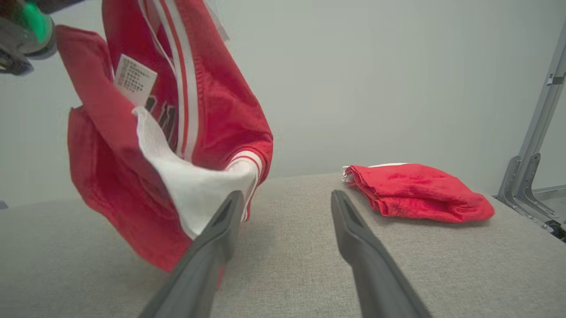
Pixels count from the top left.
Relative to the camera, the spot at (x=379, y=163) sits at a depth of 77cm.
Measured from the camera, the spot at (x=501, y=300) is 18cm away.
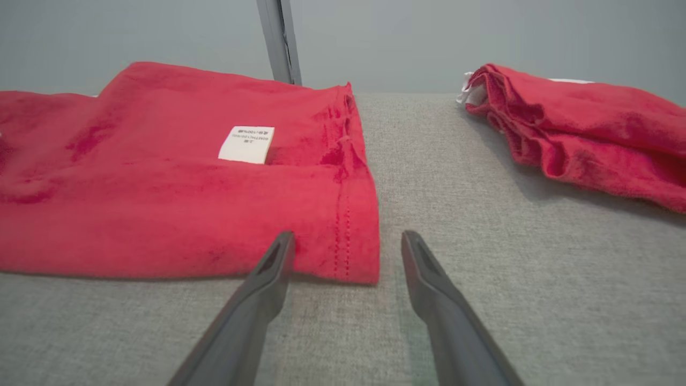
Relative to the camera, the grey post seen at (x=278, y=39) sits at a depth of 56cm.
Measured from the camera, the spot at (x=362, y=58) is 56cm away.
